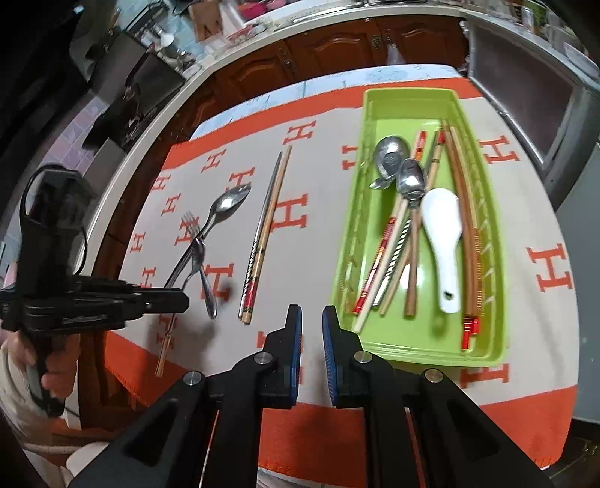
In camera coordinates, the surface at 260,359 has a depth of 3.0 inches.
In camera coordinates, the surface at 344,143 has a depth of 10.6 inches.
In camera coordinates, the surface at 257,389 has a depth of 2.6 inches.
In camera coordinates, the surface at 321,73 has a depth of 29.2 inches.
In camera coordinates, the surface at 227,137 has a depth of 15.8 inches.
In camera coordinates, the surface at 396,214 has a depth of 7.8 inches.
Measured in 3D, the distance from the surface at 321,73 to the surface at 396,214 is 36.2 inches.
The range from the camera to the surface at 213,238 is 11.2 inches.
